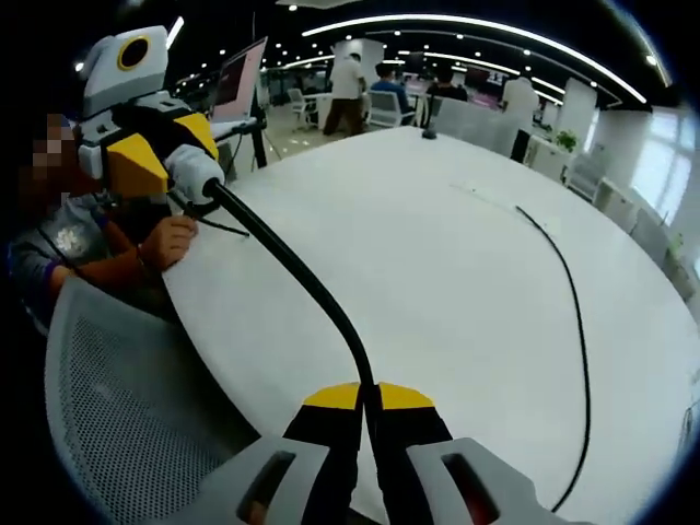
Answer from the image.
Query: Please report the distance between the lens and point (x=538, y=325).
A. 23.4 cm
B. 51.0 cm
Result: A
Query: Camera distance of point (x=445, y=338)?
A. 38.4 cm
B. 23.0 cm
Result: B
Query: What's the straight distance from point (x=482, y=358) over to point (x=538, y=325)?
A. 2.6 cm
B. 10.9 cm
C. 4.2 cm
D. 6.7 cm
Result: B
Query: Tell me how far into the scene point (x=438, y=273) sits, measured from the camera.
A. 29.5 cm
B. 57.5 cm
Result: A
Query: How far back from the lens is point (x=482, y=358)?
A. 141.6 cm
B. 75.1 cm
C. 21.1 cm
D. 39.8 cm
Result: C
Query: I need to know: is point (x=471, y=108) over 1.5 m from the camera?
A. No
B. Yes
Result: A
